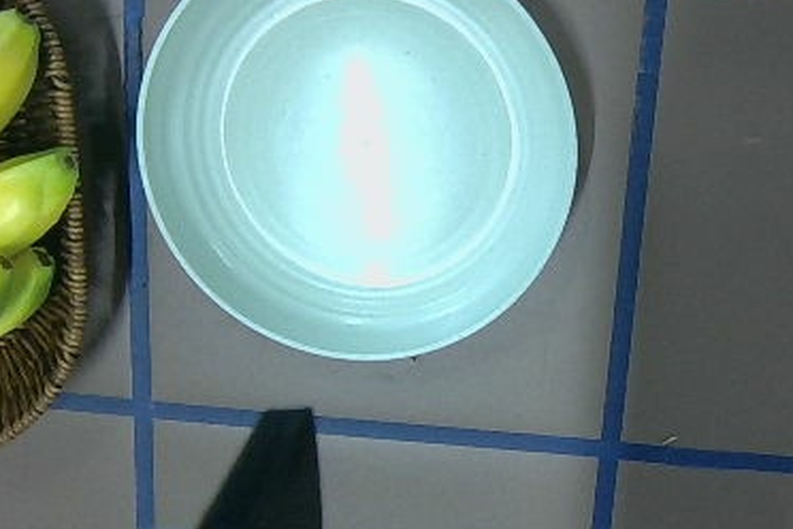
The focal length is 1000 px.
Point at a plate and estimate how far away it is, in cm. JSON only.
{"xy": [359, 143], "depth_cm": 45.9}
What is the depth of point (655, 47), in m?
0.449
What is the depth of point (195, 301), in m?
0.489
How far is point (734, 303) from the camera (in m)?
0.478
